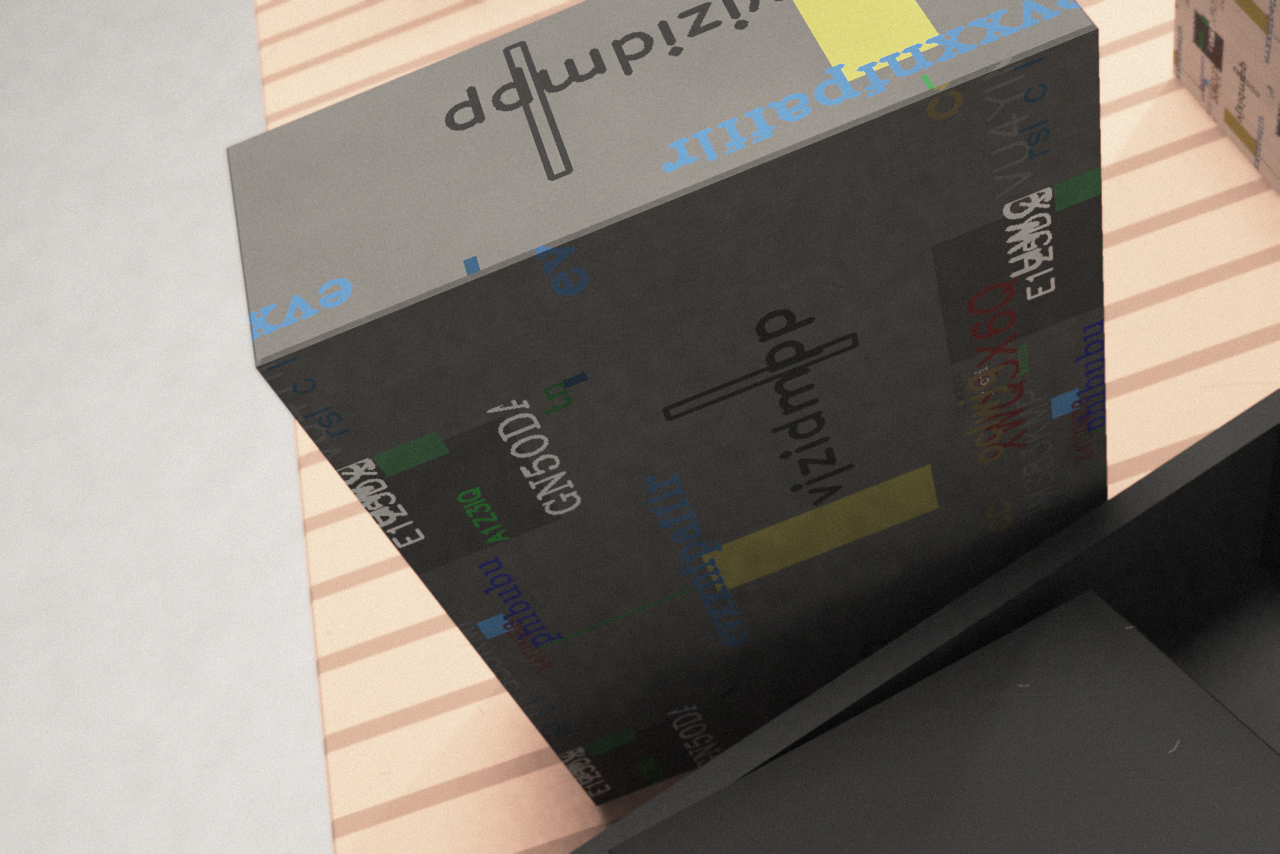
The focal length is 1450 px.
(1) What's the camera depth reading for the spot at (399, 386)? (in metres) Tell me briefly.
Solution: About 0.280m.
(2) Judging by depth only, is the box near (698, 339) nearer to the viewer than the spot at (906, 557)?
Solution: yes
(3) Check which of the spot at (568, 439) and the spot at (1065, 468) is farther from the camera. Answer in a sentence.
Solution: The spot at (1065, 468) is farther.
